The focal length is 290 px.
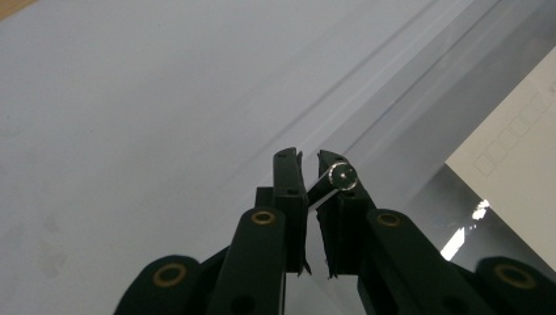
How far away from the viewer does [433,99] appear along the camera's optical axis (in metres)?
0.181

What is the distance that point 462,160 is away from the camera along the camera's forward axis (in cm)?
16.6

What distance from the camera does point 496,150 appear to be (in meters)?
0.168

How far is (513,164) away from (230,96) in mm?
175

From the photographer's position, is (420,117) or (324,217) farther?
(420,117)

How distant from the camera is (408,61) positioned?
19.2 centimetres

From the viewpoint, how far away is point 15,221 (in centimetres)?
15.8

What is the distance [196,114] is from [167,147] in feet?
0.088

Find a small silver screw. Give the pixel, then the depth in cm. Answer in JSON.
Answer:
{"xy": [342, 175], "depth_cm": 8.6}

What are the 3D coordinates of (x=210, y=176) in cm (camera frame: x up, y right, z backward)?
(-1.1, -3.9, -16.5)

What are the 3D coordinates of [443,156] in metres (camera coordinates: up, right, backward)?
(0.000, 0.098, -0.168)

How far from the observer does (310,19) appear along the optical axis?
20.5 centimetres

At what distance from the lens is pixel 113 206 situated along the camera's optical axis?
16.0 centimetres

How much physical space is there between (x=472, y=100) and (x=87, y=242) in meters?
0.244

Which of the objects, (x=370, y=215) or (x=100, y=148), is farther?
(x=100, y=148)

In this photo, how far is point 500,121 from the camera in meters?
0.175

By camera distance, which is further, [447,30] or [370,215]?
[447,30]

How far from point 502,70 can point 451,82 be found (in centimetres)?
3.7
